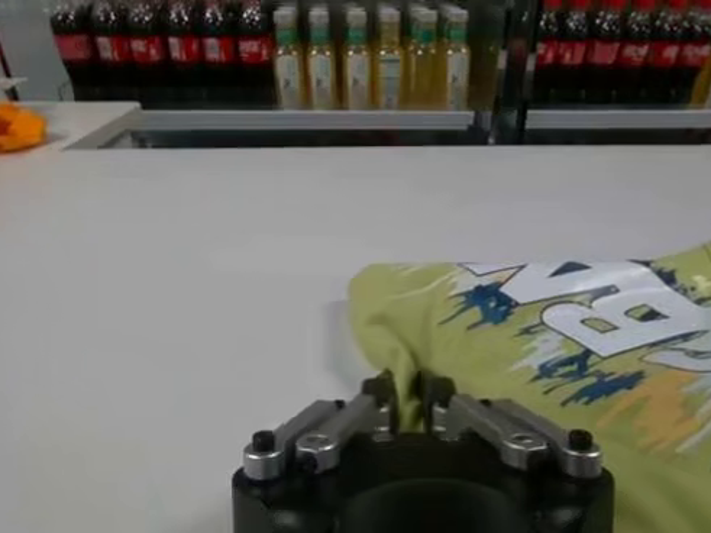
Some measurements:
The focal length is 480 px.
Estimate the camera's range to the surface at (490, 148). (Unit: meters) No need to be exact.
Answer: 0.58 meters
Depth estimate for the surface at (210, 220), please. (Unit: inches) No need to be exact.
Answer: 16 inches
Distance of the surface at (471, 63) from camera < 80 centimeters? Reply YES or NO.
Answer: NO
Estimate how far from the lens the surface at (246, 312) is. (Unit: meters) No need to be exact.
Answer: 0.29 meters
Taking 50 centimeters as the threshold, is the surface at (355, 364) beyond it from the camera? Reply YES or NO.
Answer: NO
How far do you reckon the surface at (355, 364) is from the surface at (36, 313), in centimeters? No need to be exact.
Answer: 20 centimeters
